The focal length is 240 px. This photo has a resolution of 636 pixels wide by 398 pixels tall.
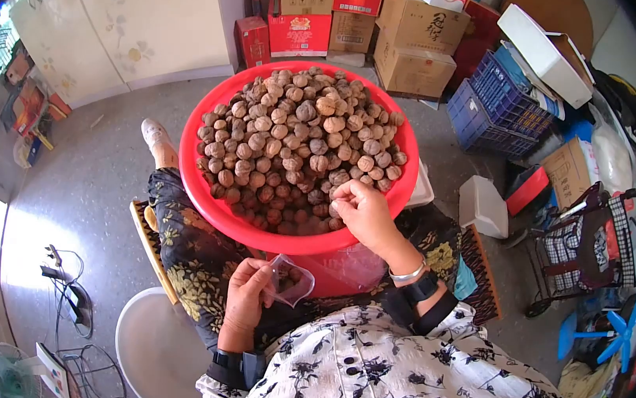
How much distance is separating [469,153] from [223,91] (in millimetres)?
1200

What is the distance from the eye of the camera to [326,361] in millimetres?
253

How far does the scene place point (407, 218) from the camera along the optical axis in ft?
2.460

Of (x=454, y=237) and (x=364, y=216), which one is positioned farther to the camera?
(x=454, y=237)

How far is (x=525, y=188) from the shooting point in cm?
92.3

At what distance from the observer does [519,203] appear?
0.941 m

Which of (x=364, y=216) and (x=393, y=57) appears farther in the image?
(x=393, y=57)

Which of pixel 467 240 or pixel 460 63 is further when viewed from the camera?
pixel 460 63

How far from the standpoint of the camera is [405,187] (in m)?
0.472

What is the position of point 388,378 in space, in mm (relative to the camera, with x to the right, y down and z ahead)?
(79, 195, 203)

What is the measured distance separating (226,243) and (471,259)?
27.05 inches

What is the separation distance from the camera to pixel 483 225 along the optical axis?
2.936 ft

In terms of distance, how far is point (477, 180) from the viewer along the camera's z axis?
0.934m

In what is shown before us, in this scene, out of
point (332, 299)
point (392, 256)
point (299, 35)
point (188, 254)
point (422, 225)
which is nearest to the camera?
point (392, 256)

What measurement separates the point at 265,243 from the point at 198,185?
0.577 ft

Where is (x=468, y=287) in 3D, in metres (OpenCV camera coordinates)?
(0.441, 0.252, 0.572)

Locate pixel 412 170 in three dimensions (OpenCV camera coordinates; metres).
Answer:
(0.201, -0.062, 0.488)

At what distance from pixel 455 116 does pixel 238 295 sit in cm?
139.8

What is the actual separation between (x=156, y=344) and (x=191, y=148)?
27.66 inches

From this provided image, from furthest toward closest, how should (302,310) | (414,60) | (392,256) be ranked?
(414,60) > (302,310) > (392,256)

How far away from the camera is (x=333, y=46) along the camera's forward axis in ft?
4.068

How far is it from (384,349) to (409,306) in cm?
10.6

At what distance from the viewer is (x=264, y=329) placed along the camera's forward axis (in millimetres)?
401
